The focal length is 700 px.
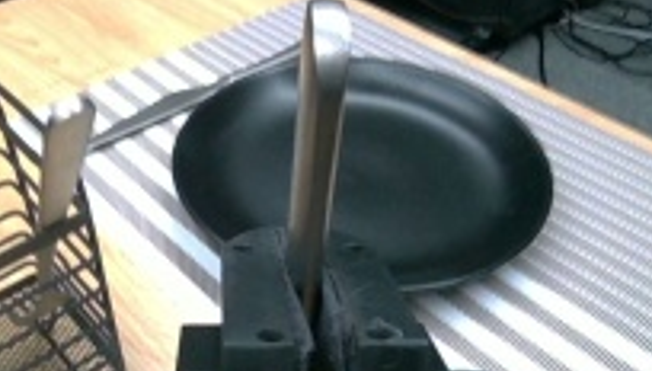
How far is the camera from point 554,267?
38.4 centimetres

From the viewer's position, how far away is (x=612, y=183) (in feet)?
1.440

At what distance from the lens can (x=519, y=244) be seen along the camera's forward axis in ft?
1.178

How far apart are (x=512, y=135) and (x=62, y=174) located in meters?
0.308

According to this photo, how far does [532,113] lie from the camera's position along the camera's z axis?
0.489 metres

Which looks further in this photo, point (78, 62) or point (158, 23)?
point (158, 23)

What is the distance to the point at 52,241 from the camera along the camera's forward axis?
211mm

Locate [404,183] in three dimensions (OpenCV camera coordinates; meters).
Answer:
(0.044, 0.000, 0.413)

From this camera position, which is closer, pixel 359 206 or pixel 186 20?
pixel 359 206

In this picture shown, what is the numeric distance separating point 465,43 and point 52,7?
4.313ft

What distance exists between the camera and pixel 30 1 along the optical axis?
22.95 inches

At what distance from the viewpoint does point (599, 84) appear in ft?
5.625

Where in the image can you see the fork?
(318,126)

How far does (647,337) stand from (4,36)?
19.35 inches

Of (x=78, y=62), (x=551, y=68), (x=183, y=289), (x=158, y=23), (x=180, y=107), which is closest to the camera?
(x=183, y=289)

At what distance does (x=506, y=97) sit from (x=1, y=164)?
341mm

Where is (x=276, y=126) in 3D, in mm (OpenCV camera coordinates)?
(-33, -37, 443)

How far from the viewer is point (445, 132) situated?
0.446 m
